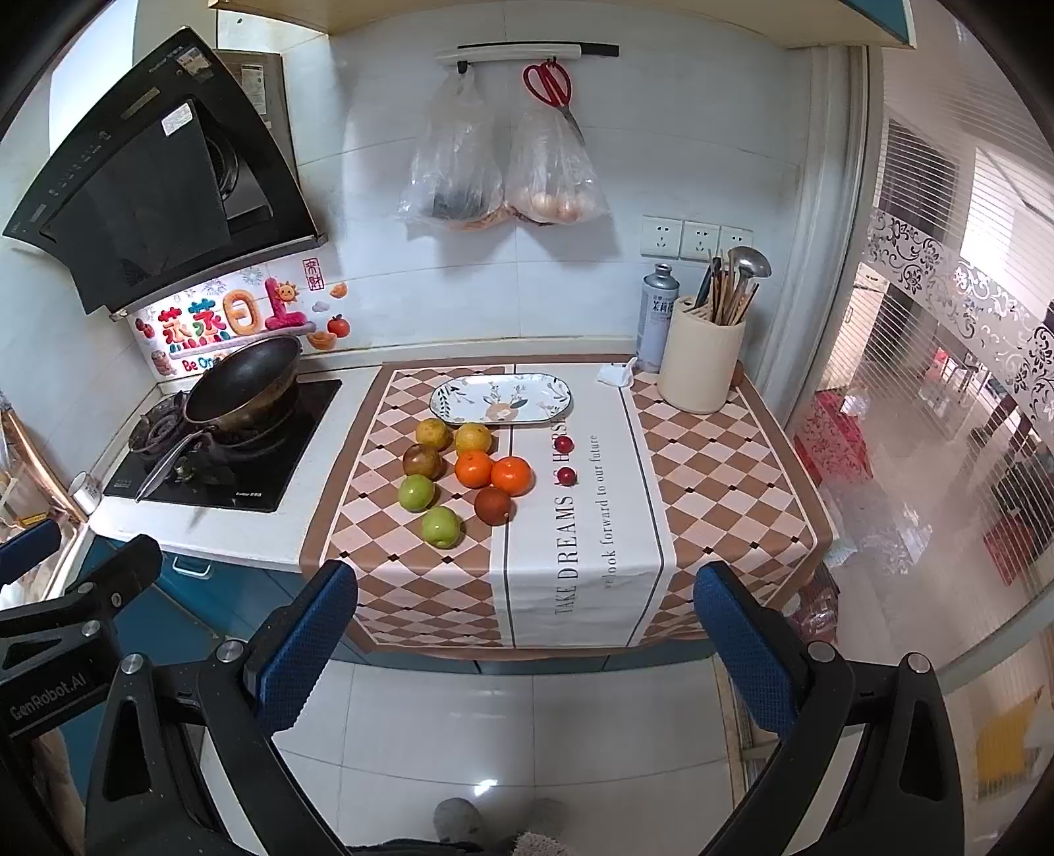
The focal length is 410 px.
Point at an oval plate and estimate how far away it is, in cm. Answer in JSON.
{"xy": [492, 400], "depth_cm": 82.3}
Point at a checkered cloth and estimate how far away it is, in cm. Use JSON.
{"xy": [730, 500], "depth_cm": 62.0}
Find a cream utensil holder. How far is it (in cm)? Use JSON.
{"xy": [700, 355], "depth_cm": 69.4}
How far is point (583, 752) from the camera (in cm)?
93.4
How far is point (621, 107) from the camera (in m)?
0.550
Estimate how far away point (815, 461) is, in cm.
74.9
